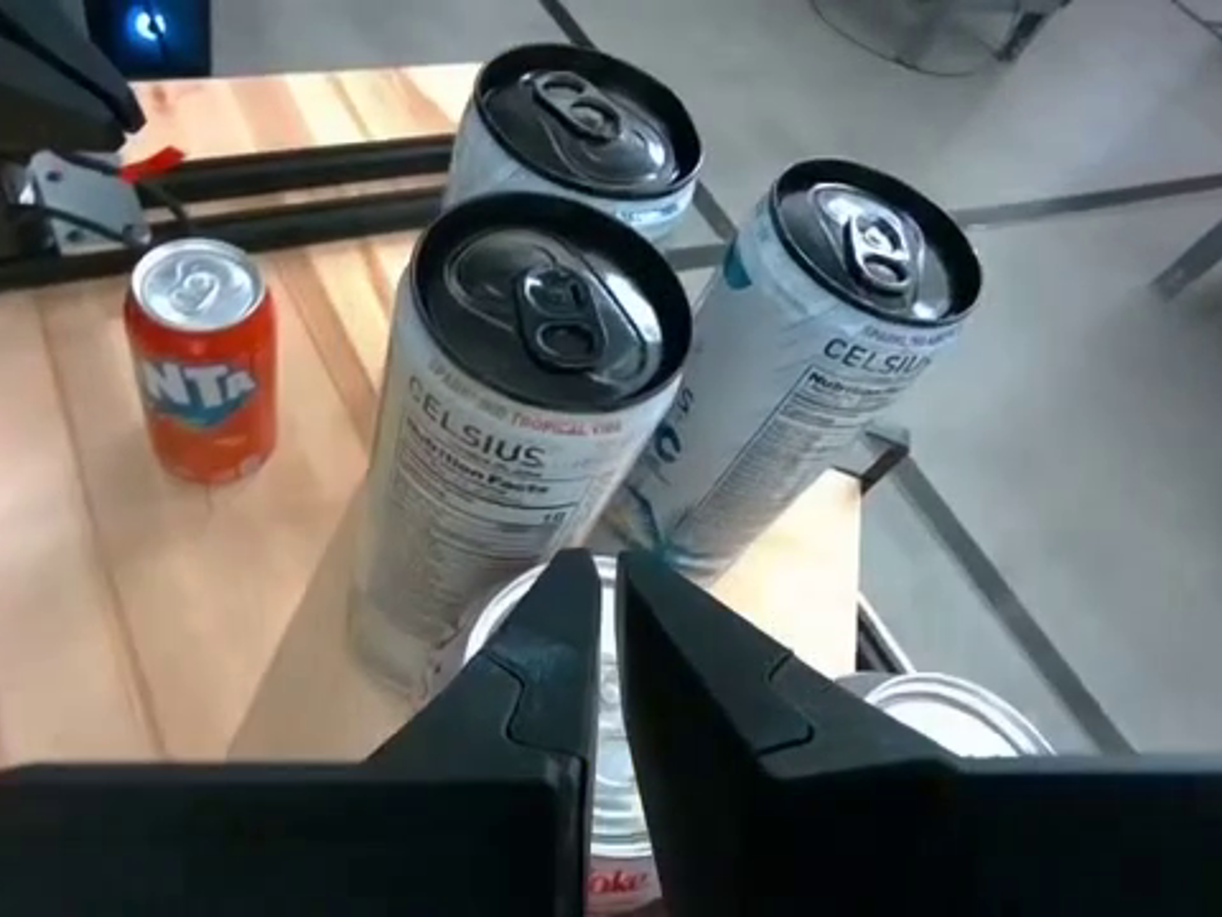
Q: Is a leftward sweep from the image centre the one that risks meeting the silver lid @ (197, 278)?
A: Yes
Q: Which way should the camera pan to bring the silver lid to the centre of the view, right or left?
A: Left
